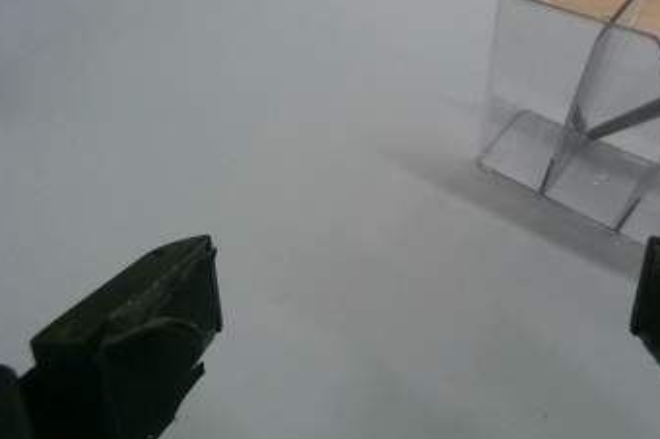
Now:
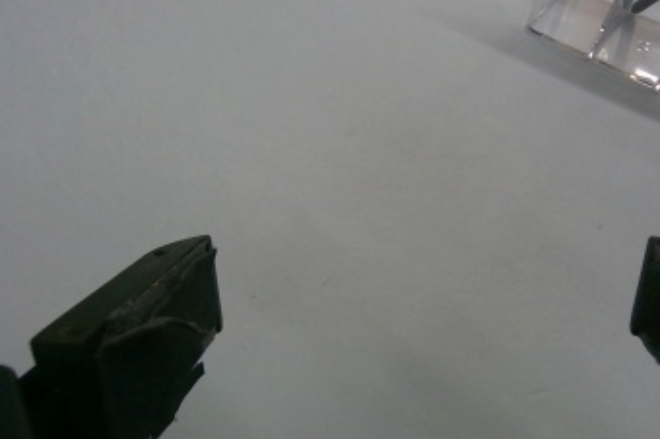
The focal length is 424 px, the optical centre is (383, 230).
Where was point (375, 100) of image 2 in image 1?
[314, 249]
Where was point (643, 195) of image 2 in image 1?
[595, 366]
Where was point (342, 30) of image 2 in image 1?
[290, 166]
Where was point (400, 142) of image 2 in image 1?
[335, 302]
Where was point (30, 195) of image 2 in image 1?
out of view
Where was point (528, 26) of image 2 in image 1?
[479, 159]
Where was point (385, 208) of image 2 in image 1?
[310, 385]
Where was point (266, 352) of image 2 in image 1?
out of view
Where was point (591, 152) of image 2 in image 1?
[538, 311]
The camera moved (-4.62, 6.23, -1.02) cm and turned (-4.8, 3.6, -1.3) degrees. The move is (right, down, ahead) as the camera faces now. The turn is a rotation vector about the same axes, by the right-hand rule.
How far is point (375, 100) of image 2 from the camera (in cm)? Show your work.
In image 1: (314, 249)
Lens distortion: small
With the camera's turn undone = (314, 249) rotated by (4.8, -3.6, 1.3) degrees = (286, 212)
Disparity in y = 212 - 100 = 112 px
Pixels from centre = 212 - 230 = -18 px
Depth = (focal length * move down - pixels from centre * move ahead) / disparity = (424 * 6.23 - (-18) * (-1.02)) / 112 = (2641.52 - 18.36) / 112 = 2623.16 / 112 = 23.4 cm
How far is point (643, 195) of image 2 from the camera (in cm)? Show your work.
In image 1: (595, 366)
Lens distortion: small
With the camera's turn undone = (595, 366) rotated by (4.8, -3.6, 1.3) degrees = (556, 329)
Disparity in y = 329 - 195 = 134 px
Pixels from centre = 329 - 230 = 99 px
Depth = (focal length * move down - pixels from centre * move ahead) / disparity = (424 * 6.23 - 99 * (-1.02)) / 134 = (2641.52 - (-100.98)) / 134 = 2742.5 / 134 = 20.5 cm
